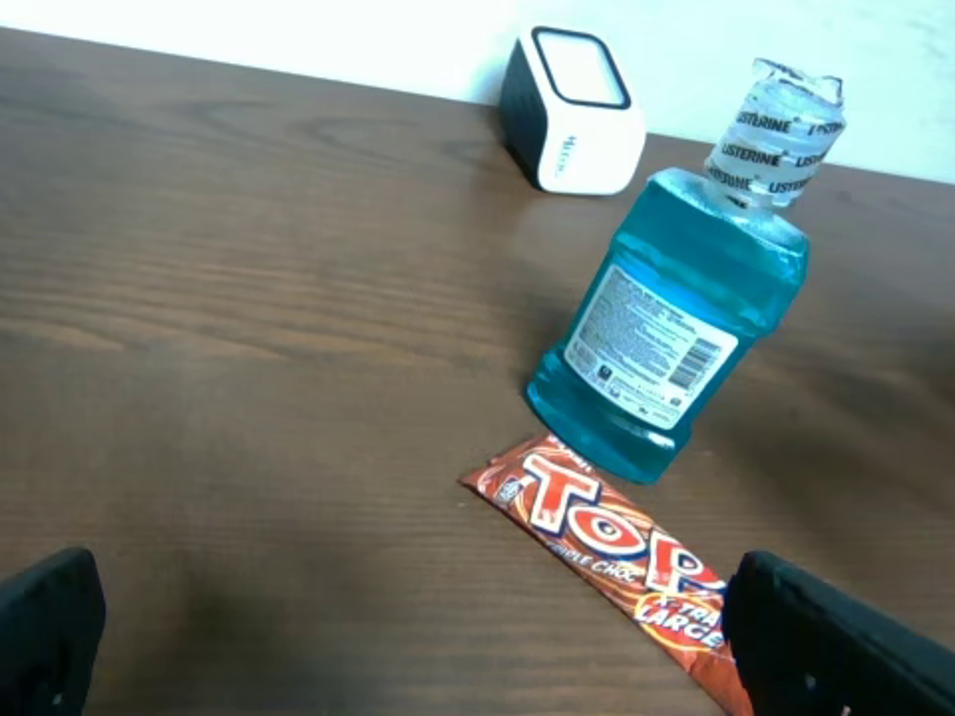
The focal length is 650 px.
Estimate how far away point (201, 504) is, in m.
0.255
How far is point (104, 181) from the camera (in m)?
0.392
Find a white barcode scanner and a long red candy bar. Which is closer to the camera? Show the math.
White barcode scanner: pixel (572, 118), depth ≈ 46.6 cm
Long red candy bar: pixel (540, 484), depth ≈ 28.3 cm
Depths: 28.3 < 46.6
Closer to the camera: long red candy bar
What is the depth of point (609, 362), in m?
0.278
